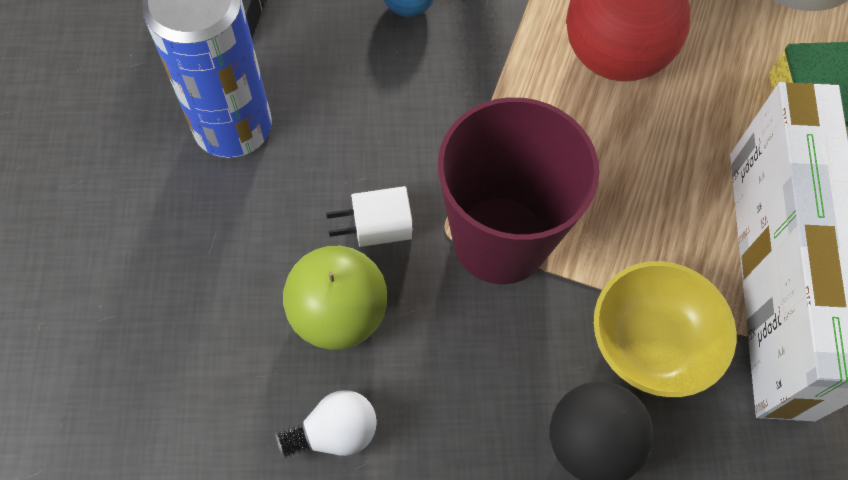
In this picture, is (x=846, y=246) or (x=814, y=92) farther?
(x=814, y=92)

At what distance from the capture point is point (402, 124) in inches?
24.04

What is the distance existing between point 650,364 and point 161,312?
30.0cm

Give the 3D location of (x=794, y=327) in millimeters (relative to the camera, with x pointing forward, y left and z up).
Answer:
(484, -200, -47)

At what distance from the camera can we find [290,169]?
0.595 metres

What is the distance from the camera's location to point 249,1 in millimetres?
615

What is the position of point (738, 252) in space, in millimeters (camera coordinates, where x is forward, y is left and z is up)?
(575, -202, -8)

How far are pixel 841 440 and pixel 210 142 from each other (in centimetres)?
42.7

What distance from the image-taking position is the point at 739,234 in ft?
1.893

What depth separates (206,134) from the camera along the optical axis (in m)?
0.567

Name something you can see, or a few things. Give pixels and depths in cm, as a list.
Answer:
- charger [378,217]: 55.3 cm
- bulb [332,427]: 49.2 cm

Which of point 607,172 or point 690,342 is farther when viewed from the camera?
point 607,172

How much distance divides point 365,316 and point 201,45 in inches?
6.81

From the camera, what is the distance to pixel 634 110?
0.617 metres

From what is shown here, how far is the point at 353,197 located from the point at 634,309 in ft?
0.614

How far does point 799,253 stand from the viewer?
483mm

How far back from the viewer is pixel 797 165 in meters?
0.501

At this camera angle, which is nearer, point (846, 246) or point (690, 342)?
point (846, 246)
